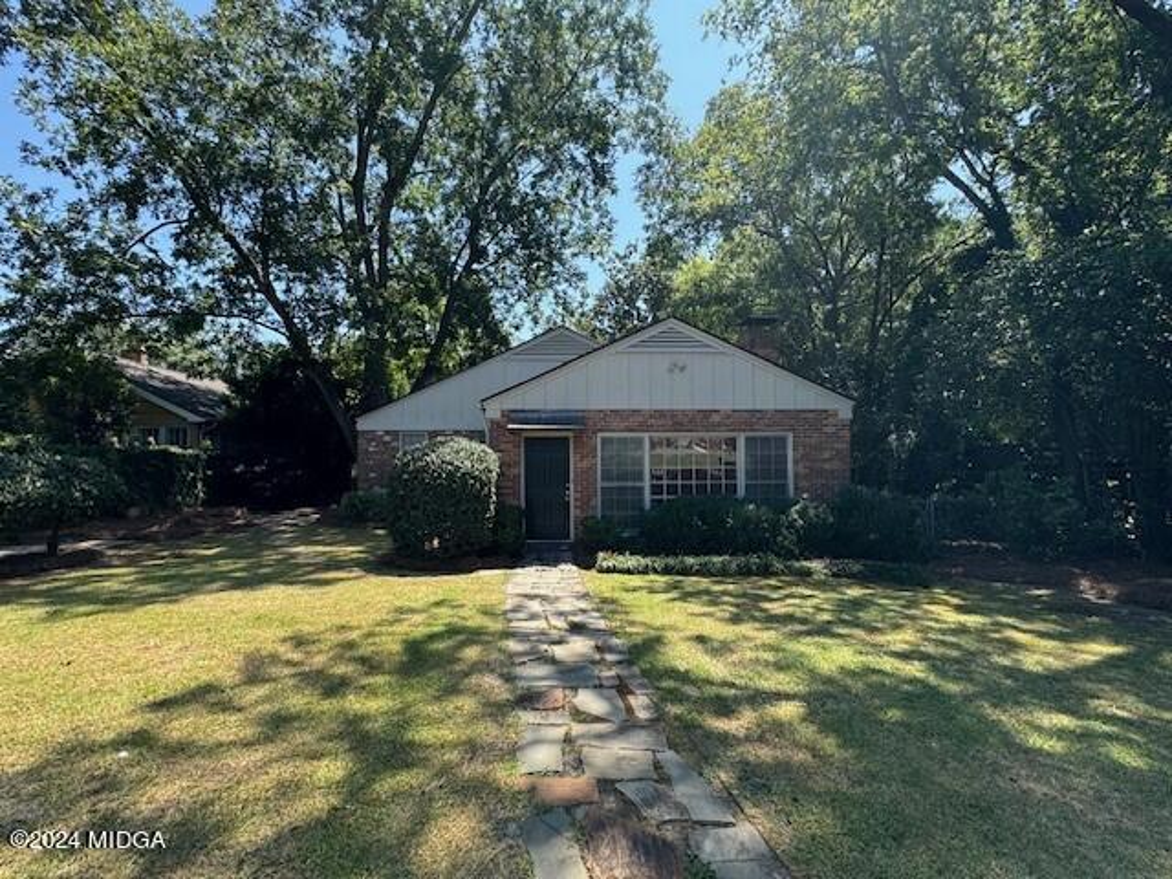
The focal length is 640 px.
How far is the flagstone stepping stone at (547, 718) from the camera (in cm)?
467.6
